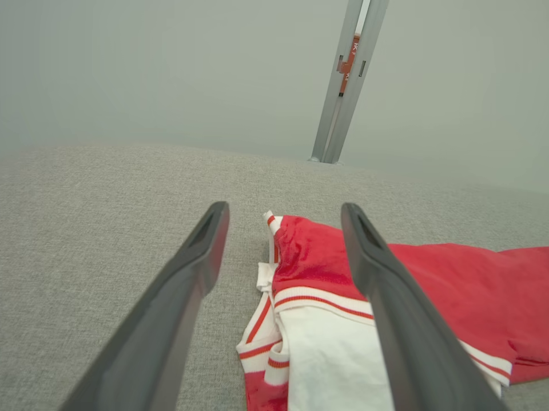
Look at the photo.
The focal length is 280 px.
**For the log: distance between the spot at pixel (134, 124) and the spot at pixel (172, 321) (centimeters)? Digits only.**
75.9

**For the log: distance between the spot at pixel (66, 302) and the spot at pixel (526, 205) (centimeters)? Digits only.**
62.3

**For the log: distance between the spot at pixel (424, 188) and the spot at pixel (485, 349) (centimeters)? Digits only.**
28.7

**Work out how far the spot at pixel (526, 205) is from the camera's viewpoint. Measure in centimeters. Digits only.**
45.1

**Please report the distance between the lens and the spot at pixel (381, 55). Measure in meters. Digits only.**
0.635

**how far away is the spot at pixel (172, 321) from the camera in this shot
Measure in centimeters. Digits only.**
6.7

